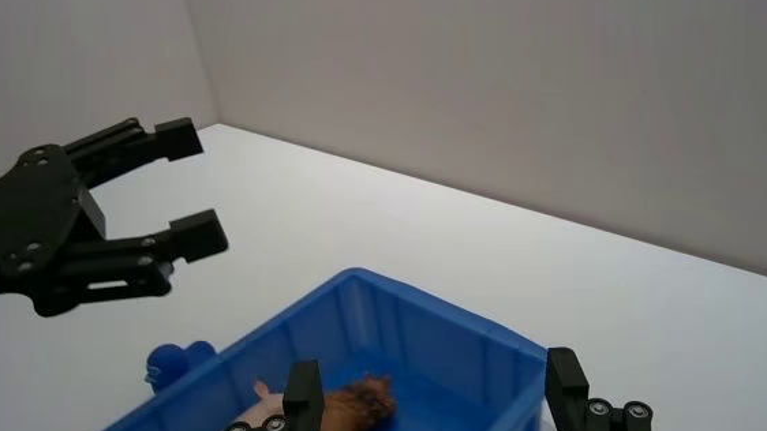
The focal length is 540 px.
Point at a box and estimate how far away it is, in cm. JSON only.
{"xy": [421, 315], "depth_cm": 36.6}
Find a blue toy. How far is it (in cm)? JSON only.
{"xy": [176, 362], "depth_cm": 37.8}
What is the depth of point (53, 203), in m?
0.220
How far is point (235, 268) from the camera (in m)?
0.551
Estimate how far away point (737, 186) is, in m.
0.451
